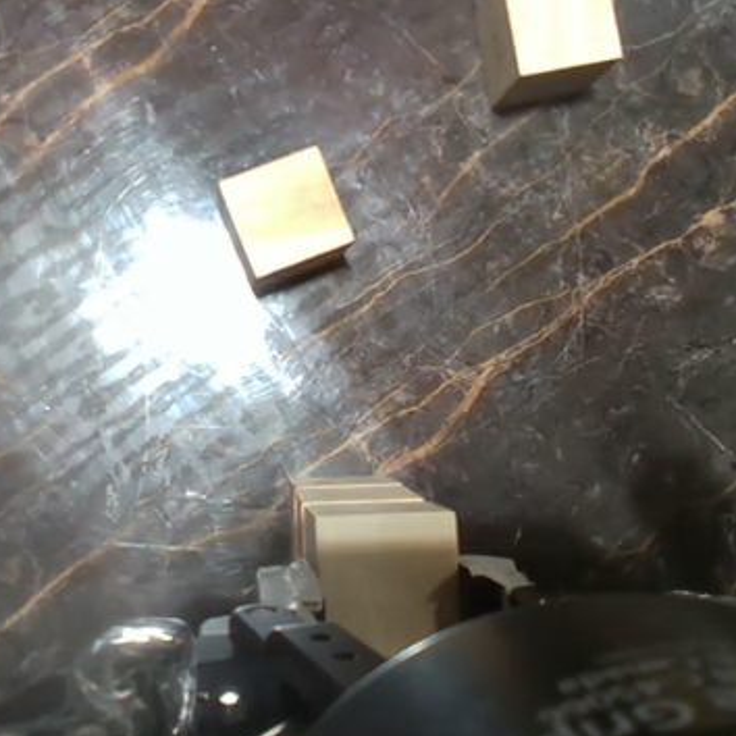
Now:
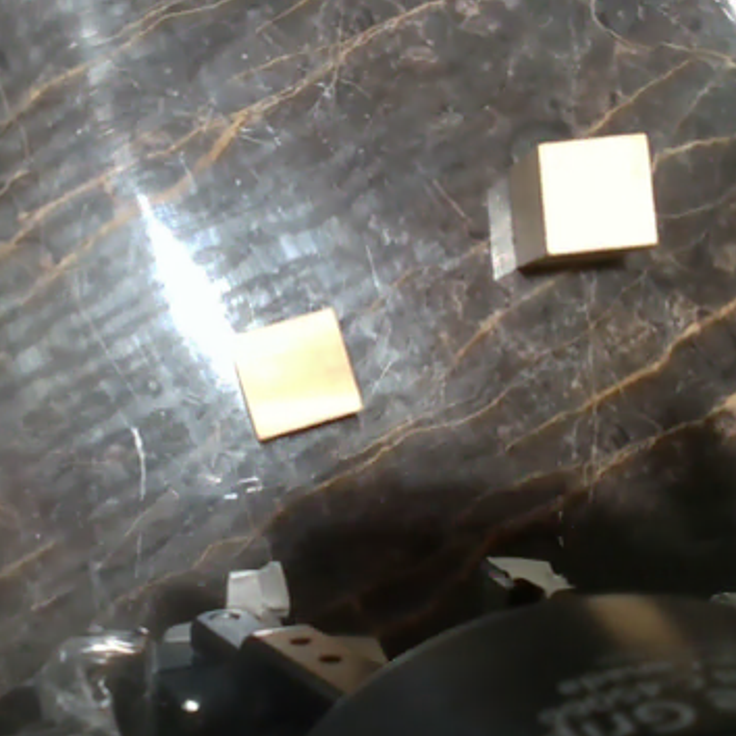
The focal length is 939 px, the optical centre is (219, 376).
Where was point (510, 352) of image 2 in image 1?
[492, 190]
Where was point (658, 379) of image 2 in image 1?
[635, 203]
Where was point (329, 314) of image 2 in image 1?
[313, 152]
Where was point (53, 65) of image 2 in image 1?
out of view
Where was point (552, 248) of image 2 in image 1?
[523, 70]
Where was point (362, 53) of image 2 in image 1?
out of view
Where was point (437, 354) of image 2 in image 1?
[421, 198]
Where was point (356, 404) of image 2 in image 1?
[348, 237]
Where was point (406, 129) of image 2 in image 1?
out of view
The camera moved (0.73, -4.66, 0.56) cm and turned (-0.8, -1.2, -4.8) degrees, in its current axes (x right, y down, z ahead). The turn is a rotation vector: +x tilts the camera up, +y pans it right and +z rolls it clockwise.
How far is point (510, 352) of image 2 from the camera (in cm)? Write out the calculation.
Match in image 1: (492, 190)
Lens distortion: small
Without the rotation = (492, 190) rotated by (0.8, 1.2, 4.8) degrees = (530, 200)
Parallax in y = 200 - 352 = -152 px
Pixels from centre = 200 - 376 = -176 px
Depth = (focal length * move down - pixels from centre * move ahead) / parallax = (939 * (-4.66) - (-176) * 0.56) / (-152) = (-4375.74 - (-98.56)) / (-152) = -4277.18 / (-152) = 28.1 cm
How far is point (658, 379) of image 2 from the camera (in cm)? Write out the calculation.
Match in image 1: (635, 203)
Lens distortion: small
Without the rotation = (635, 203) rotated by (0.8, 1.2, 4.8) degrees = (674, 224)
Parallax in y = 224 - 379 = -155 px
Pixels from centre = 224 - 376 = -152 px
Depth = (focal length * move down - pixels from centre * move ahead) / parallax = (939 * (-4.66) - (-152) * 0.56) / (-155) = (-4375.74 - (-85.12)) / (-155) = -4290.62 / (-155) = 27.7 cm
